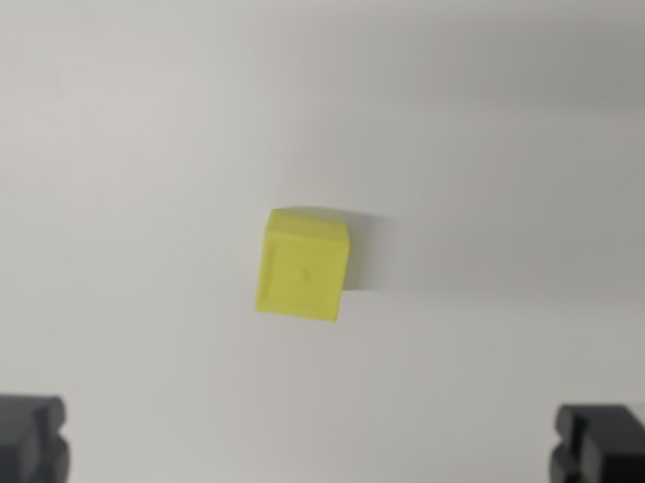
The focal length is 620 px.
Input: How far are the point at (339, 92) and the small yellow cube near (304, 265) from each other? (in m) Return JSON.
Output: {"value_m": 0.118}
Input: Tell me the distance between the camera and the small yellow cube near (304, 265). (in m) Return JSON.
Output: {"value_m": 0.384}
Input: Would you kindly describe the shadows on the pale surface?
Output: The shadows are soft and fall mostly towards the right side of the picture.
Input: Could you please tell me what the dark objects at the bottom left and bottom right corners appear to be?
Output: They appear to be the fingers of the gripper.
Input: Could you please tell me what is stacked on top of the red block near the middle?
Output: The block near the middle is actually yellow, and nothing is stacked on top of it.
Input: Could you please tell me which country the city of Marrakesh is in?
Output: Morocco
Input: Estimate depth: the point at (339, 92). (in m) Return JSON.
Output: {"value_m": 0.408}
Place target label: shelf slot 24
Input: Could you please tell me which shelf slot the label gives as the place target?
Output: The label gives shelf slot 24 as the place target.
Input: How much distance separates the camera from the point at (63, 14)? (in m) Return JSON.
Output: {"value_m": 0.397}
